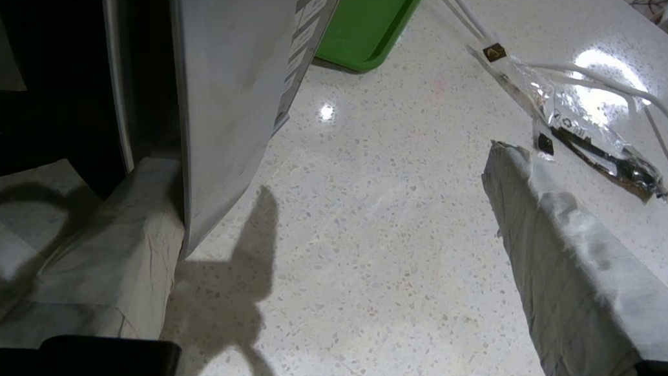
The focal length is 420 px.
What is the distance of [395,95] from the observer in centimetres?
32.9

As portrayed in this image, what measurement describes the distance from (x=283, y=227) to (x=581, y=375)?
202 millimetres

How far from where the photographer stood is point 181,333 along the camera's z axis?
229 millimetres

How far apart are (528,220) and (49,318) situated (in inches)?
4.00

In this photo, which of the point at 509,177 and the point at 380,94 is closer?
the point at 509,177

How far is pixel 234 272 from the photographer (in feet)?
0.817

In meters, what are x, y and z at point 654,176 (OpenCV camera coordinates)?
(0.294, -0.011, 0.401)

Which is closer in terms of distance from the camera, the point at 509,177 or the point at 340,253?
the point at 509,177

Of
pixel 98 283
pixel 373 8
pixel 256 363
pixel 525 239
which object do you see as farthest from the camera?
pixel 373 8

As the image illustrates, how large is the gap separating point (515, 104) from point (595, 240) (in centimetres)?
31.8

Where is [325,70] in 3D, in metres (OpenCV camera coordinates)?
(-0.008, -0.089, 0.315)

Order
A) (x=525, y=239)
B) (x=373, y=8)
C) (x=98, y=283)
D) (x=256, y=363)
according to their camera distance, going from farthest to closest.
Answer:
(x=373, y=8)
(x=256, y=363)
(x=525, y=239)
(x=98, y=283)

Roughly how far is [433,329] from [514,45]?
0.278 meters

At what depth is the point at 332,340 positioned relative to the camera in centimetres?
25.6

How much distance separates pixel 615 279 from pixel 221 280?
20.6 cm

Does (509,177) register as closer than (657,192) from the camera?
Yes

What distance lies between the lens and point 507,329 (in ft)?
0.988

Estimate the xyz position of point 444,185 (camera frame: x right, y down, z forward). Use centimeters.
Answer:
(8.2, -0.2, 32.0)

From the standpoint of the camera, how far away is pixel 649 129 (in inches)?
17.18

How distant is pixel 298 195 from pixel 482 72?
212 millimetres

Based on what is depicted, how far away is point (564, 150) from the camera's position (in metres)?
0.383

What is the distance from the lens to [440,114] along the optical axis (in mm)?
341

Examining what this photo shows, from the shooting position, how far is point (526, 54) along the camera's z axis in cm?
40.2
